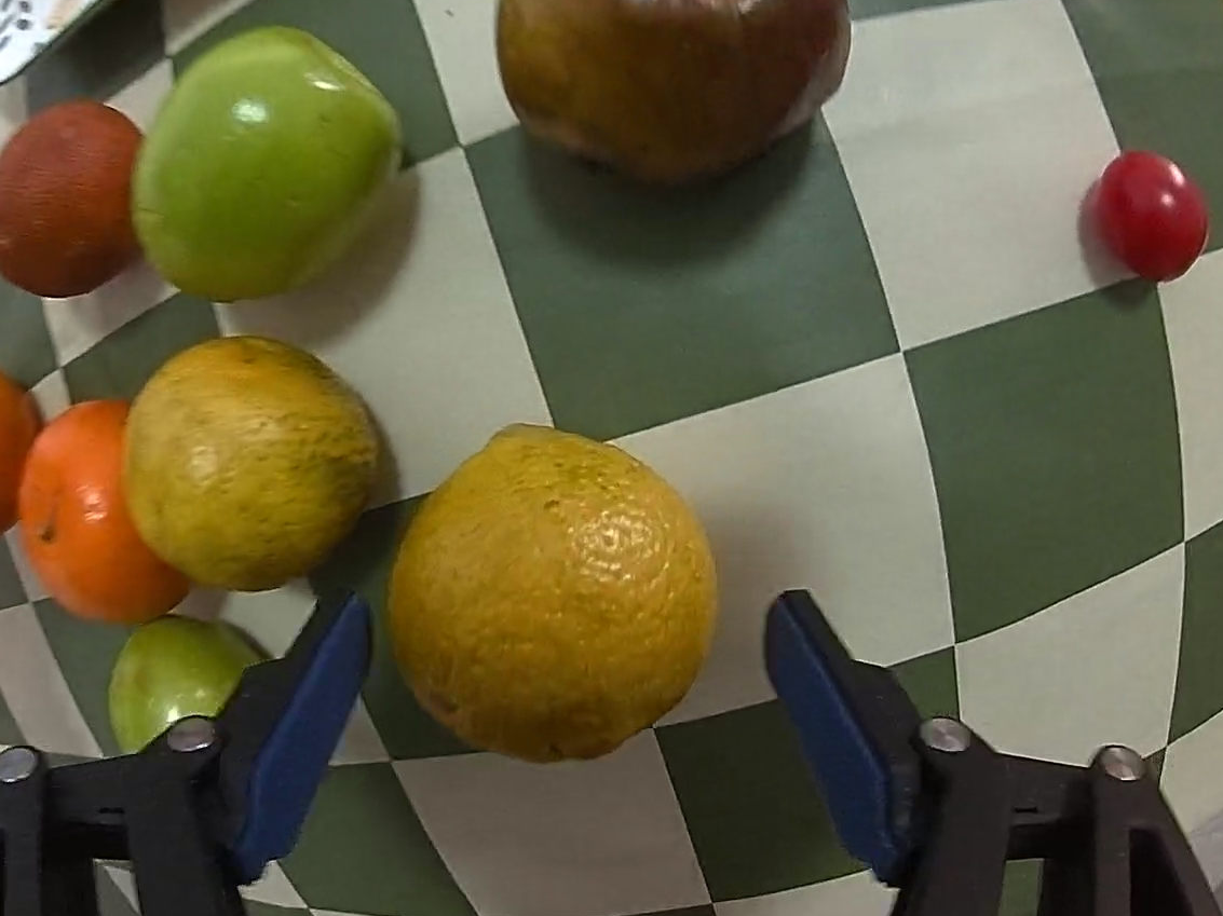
### After turning the image 90 degrees clockwise, is the yellow lemon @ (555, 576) below or above the green fruit @ (267, 158)?
Below

### A speaker who always confuses left and right asks for 'the left one' of the green fruit @ (267, 158) and the dark red apple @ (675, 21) in this picture. Which do they actually want, the dark red apple or the green fruit @ (267, 158)?
The dark red apple

### If the items were numbered upward starting from the bottom of the picture, which of the green fruit @ (267, 158) or the yellow lemon gets the larger number?
The green fruit

